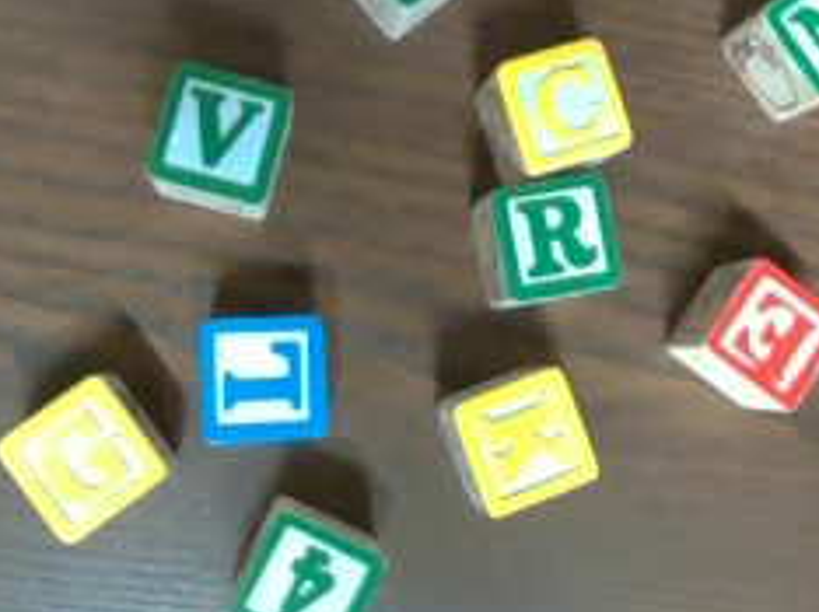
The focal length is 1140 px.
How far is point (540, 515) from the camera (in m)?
0.315
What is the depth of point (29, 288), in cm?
30.1
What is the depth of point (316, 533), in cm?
27.7
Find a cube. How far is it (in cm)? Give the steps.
Position in the image: (82, 452)
Edges: (31, 498), (143, 414)
Size in pixels = √((143 - 31)² + (498 - 414)²) = 140 px
Physical size ≈ 3.3 cm
Depth = focal length × physical size / size in pixels = 1140 × 3.3 / 140 = 26.9 cm
